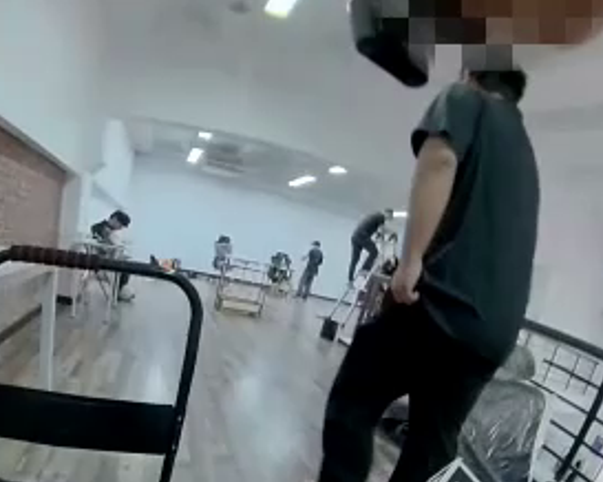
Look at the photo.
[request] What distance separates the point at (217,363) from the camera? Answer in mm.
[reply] 2448 mm
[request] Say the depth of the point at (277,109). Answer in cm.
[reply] 379.4 cm
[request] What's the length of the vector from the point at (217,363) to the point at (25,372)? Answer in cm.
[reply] 146.4 cm
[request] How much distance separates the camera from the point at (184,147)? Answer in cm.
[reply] 509.4 cm
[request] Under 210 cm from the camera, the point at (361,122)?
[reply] no
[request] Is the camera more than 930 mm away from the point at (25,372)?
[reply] yes
